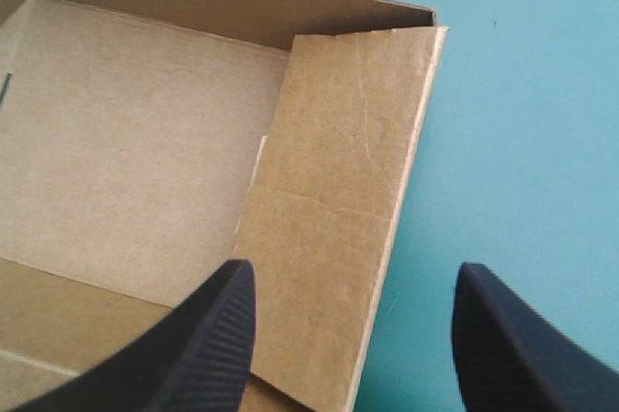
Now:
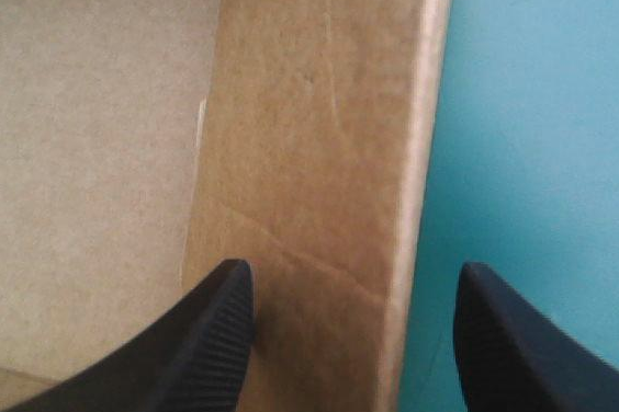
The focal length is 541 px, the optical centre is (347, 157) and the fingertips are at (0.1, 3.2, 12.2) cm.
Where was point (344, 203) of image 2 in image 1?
[370, 186]
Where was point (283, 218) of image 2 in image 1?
[330, 194]
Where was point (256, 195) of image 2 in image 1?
[309, 185]
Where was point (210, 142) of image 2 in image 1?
[270, 158]
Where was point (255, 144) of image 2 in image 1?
[310, 161]
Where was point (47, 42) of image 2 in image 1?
[183, 98]
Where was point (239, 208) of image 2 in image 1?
[294, 191]
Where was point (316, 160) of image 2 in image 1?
[355, 169]
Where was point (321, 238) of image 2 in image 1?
[355, 201]
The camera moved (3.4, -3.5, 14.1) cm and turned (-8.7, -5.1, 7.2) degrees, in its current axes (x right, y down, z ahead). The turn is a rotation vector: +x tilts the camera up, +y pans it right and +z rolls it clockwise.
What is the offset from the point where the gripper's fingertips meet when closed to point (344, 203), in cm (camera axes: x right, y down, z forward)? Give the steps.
Same point in image 1: (370, 186)
Lens distortion: small
Corrected for the turn = (370, 186) rotated by (8.7, 5.1, -7.2) degrees = (417, 98)
Disparity in y = 98 - 203 = -105 px
Pixels from centre = 98 - 157 = -59 px
Depth = (focal length × move down - pixels from centre × move ahead) / disparity = (541 × (-3.5) - (-59) × 14.1) / (-105) = (-1893.5 - (-831.9)) / (-105) = -1061.6 / (-105) = 10.1 cm
Right of the camera = (x - centre x) × depth / focal length = (344 - 347) × 10.1 / 541 = -0.1 cm
Down from the camera = (y - centre y) × depth / focal length = (203 - 157) × 10.1 / 541 = 0.9 cm
From the fingertips = (right, down, depth) - fingertips = (-0.1, 0.9, 10.1) - (0.1, 3.2, 12.2) = (-0.2, -2.3, -2.1) cm
Between the fingers? no
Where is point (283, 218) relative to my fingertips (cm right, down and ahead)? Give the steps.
Same point in image 1: (330, 194)
Lens distortion: small
Corrected for the turn = (330, 194) rotated by (8.7, 5.1, -7.2) degrees = (378, 111)
Disparity in y = 111 - 218 = -107 px
Pixels from centre = 111 - 157 = -46 px
Depth = (focal length × move down - pixels from centre × move ahead) / disparity = (541 × (-3.5) - (-46) × 14.1) / (-107) = (-1893.5 - (-648.6)) / (-107) = -1244.9 / (-107) = 11.6 cm
Right of the camera = (x - centre x) × depth / focal length = (283 - 347) × 11.6 / 541 = -1.4 cm
Down from the camera = (y - centre y) × depth / focal length = (218 - 157) × 11.6 / 541 = 1.3 cm
From the fingertips = (right, down, depth) - fingertips = (-1.4, 1.3, 11.6) - (0.1, 3.2, 12.2) = (-1.5, -1.9, -0.6) cm
Between the fingers? no
